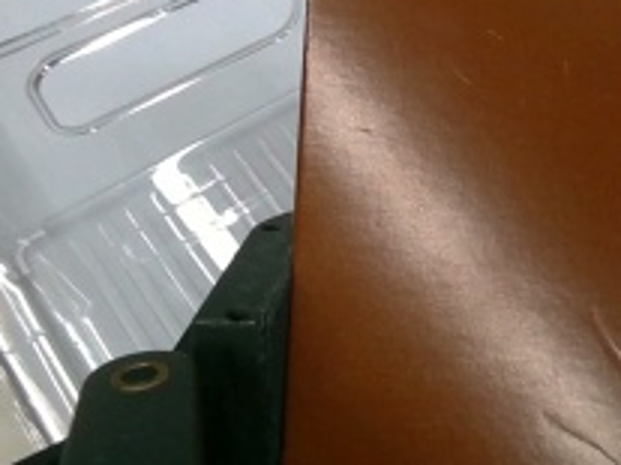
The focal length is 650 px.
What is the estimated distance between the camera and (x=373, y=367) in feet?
0.255

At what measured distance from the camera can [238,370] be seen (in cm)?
7.2

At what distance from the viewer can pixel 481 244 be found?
81mm

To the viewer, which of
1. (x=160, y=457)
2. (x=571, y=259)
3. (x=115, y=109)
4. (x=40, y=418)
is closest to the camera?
(x=160, y=457)

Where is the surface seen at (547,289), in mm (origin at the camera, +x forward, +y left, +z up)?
(78, -29, -7)

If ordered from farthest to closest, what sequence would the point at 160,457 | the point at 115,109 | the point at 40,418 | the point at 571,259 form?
the point at 115,109
the point at 40,418
the point at 571,259
the point at 160,457

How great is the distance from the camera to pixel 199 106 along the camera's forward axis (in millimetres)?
257

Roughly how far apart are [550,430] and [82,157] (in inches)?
8.34

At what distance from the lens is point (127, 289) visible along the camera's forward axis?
22.5 cm

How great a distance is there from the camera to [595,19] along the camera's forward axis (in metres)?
0.090

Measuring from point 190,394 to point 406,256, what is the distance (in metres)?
0.031

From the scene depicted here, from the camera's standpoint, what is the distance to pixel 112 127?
0.253m

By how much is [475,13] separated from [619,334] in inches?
1.97

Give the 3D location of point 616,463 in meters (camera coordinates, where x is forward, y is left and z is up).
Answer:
(0.070, -0.035, -0.026)

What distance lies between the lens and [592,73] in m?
0.087

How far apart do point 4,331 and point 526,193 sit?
18.7 centimetres

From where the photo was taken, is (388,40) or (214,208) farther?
(214,208)

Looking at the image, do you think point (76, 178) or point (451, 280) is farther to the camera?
point (76, 178)

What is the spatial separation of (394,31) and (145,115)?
179mm

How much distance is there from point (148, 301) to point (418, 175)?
156 mm

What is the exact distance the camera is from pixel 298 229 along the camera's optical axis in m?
0.085

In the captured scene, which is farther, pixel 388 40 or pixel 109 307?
pixel 109 307

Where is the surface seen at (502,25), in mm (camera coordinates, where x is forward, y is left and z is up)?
(92, -28, 30)
